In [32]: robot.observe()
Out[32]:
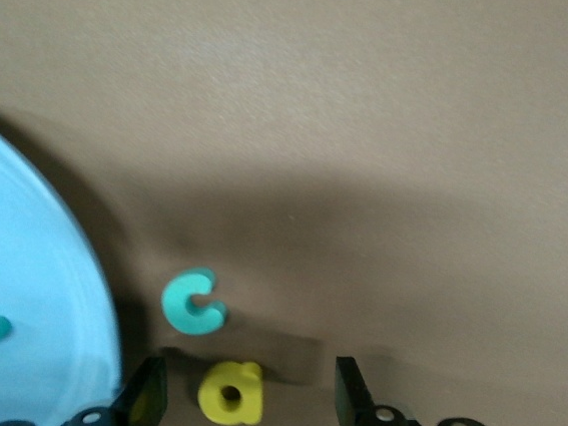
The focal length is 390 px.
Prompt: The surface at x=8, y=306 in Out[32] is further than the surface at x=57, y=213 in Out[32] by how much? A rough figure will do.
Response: 2cm.

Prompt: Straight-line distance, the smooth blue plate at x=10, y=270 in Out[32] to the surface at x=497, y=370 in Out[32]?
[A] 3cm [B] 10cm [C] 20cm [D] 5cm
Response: [C]

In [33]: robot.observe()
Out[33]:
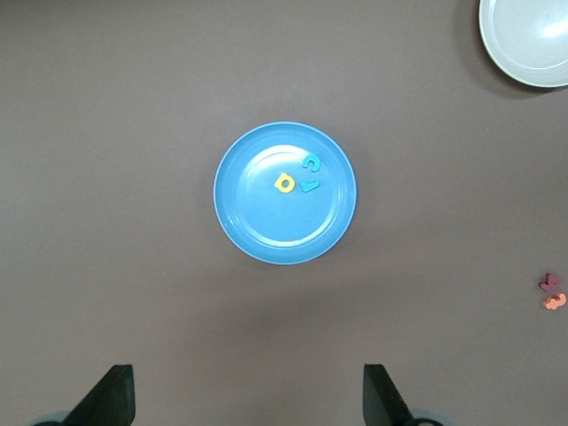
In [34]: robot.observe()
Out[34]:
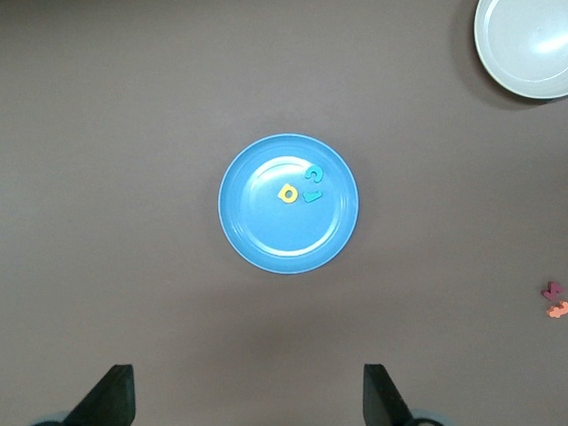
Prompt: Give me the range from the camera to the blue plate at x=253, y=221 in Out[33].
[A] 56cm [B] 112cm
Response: [A]

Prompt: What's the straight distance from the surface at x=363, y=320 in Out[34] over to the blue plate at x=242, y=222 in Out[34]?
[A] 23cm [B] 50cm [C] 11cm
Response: [A]

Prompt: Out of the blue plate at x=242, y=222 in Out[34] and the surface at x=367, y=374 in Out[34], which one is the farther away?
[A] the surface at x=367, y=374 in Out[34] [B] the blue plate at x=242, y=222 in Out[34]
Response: [B]

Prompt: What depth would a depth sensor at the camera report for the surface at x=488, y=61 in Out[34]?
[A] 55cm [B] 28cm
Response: [A]

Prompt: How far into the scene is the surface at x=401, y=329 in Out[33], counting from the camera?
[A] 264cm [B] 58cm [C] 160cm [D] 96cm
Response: [B]

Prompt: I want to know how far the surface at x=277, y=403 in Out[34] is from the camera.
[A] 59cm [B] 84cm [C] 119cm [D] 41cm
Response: [A]

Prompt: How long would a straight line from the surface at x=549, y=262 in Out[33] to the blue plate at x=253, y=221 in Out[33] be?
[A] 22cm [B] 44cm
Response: [B]

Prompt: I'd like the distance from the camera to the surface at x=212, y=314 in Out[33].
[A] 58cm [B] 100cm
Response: [A]

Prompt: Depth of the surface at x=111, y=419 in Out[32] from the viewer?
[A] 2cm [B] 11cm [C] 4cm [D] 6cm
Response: [B]

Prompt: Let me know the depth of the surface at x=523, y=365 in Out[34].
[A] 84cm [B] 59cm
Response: [B]

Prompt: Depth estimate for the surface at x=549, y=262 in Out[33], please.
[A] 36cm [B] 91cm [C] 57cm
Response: [C]

